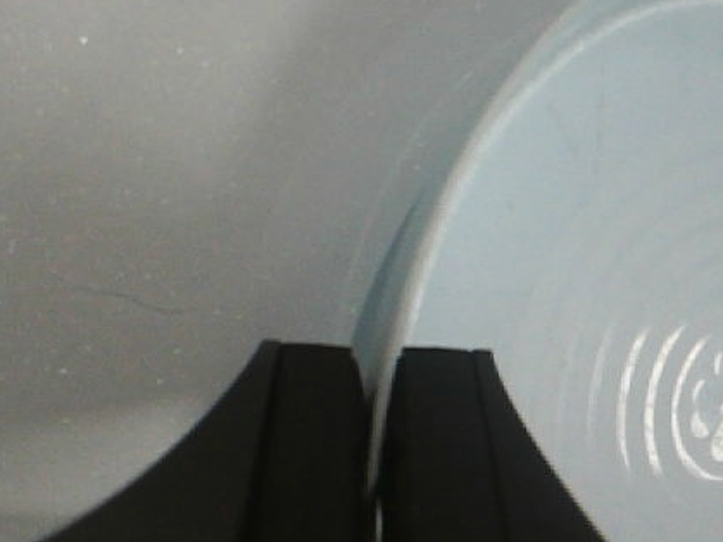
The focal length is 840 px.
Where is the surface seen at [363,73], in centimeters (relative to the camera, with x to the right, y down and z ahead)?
(0.0, -3.1, 13.2)

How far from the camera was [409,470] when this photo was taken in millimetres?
88

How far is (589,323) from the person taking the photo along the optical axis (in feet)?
0.499

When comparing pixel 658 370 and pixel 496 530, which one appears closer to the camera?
pixel 496 530

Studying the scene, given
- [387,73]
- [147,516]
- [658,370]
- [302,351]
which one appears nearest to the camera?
[147,516]

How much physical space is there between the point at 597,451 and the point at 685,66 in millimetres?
73

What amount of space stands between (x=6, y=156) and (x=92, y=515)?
0.056 metres

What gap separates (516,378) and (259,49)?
0.230 feet

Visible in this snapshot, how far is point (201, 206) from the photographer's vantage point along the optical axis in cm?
12.4

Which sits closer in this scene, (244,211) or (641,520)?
(244,211)

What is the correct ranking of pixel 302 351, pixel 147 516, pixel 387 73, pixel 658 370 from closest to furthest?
pixel 147 516 < pixel 302 351 < pixel 387 73 < pixel 658 370

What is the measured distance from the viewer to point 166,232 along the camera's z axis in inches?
4.84

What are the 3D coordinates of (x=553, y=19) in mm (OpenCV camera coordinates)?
(33, -43, 143)

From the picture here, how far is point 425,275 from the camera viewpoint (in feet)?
0.452

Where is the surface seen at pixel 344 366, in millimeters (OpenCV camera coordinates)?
(-2, 12, 108)

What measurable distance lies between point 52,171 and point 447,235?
0.201 feet

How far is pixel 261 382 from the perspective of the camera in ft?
0.335

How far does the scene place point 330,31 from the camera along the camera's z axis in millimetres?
129

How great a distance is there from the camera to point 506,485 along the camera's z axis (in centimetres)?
8.7

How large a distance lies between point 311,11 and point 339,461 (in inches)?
2.77

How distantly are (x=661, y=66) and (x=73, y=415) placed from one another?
0.116 metres

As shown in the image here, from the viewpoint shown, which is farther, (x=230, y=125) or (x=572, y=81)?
(x=572, y=81)

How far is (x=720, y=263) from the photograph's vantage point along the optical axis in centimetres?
16.3
